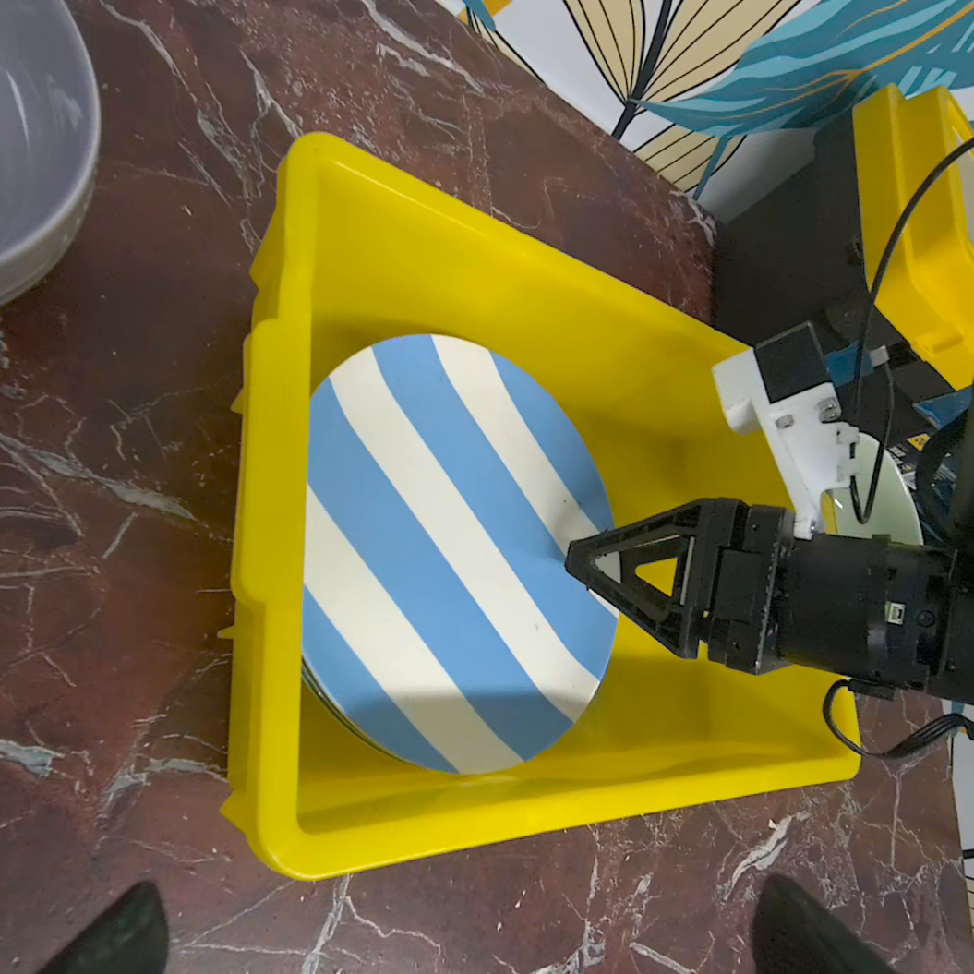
[request] Is moving up or moving down in the wrist cam view what aims the gripper at the yellow plastic bin at x=378, y=263?
a. down
b. up
[reply] b
[request] What distance along the pointing axis separates the jaws from the yellow plastic bin at x=378, y=263?
a. 24.6 centimeters
b. 9.4 centimeters
c. 39.7 centimeters
d. 15.2 centimeters
[reply] a
[request] side-to-side offset of the yellow plastic bin at x=378, y=263 from fingertips
a. right by 3.4 centimeters
b. left by 3.4 centimeters
[reply] b
[request] What is the separation between the fingertips and the blue-and-white striped plate at x=457, y=643?
a. 20.4 centimeters
b. 37.4 centimeters
[reply] a
